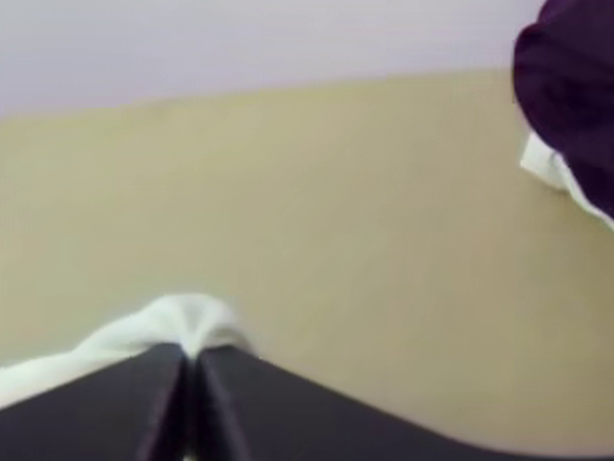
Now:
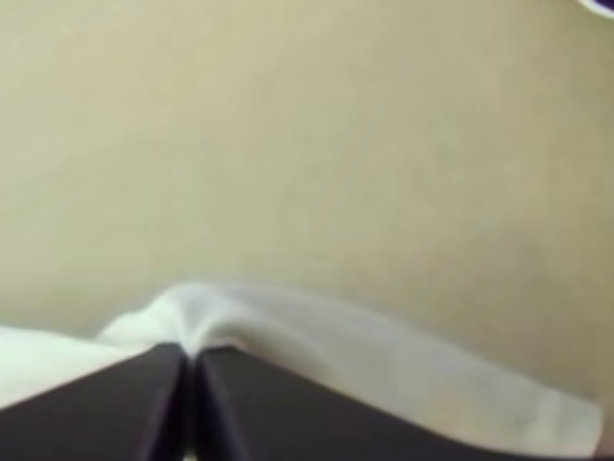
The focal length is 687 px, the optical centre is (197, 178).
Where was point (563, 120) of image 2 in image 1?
[551, 291]
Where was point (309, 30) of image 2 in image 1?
[360, 199]
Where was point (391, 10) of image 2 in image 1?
[428, 193]
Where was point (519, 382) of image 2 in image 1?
out of view
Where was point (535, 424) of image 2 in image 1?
out of view
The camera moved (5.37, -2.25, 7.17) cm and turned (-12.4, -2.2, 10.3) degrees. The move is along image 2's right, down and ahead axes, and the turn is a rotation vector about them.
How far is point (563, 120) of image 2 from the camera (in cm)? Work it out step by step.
In image 1: (551, 291)
Lens distortion: too large to triangulate
Depth ≈ 24.1 cm
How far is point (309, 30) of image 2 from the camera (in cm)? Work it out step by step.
In image 1: (360, 199)
Lens distortion: small
Without the rotation = (360, 199) rotated by (12.4, 2.2, -10.3) degrees = (380, 16)
Parallax in x = 380 − 309 = 71 px
Pixels from centre = 380 − 197 = 183 px
Depth = (focal length × move right − pixels from centre × move ahead) / parallax = (687 × 5.37 − 183 × 7.17) / 71 = (3689.19 − 1312.11) / 71 = 2377.08 / 71 = 33.5 cm
